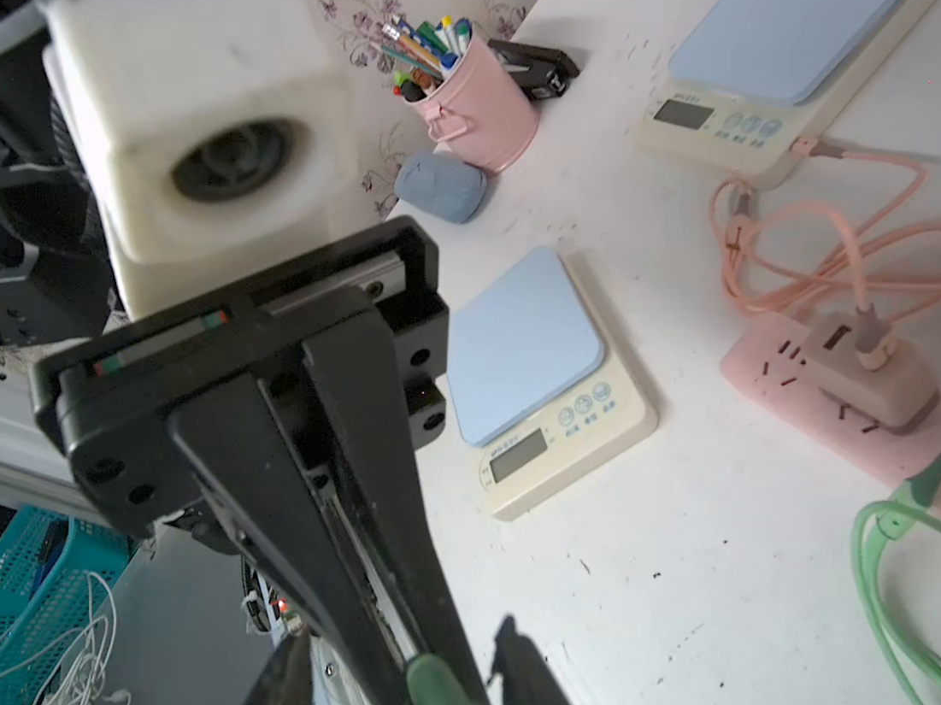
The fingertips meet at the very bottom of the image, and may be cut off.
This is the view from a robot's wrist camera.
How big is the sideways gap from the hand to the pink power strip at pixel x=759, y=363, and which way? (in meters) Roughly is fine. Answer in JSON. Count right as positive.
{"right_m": 0.20}
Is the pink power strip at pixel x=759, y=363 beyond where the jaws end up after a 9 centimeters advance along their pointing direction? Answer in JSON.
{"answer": true}
